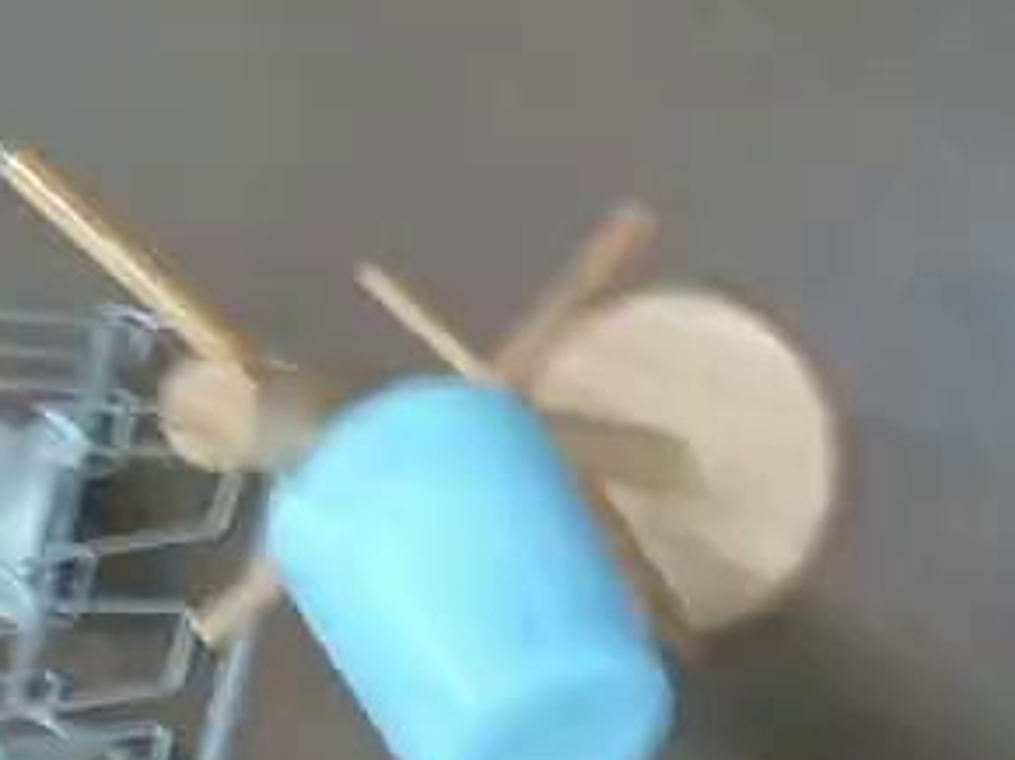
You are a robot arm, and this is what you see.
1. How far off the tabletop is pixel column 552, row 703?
33.0cm
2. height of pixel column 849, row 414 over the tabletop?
0.0cm
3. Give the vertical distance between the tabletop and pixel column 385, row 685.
33.1cm
